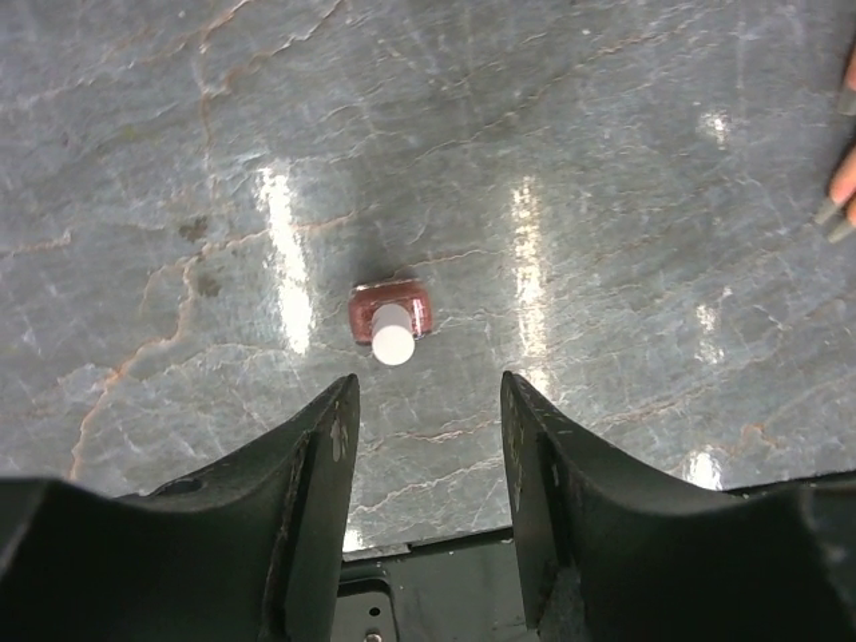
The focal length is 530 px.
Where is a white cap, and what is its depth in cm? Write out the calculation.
Location: (393, 344)
Edge pixels: (372, 335), (412, 335)
Apparent size = 412 - 372 = 40 px
True size ~ 1.4 cm
Depth = focal length * true size / apparent size = 530 * 1.4 / 40 = 18.6 cm
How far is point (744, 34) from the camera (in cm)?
23.6
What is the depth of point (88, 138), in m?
0.217
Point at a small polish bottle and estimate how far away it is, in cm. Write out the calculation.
Location: (391, 310)
Edge pixels: (352, 329), (431, 317)
Apparent size = sqrt((431 - 352)**2 + (329 - 317)**2) = 80 px
True size ~ 3.4 cm
Depth = focal length * true size / apparent size = 530 * 3.4 / 80 = 22.5 cm
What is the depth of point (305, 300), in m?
0.247
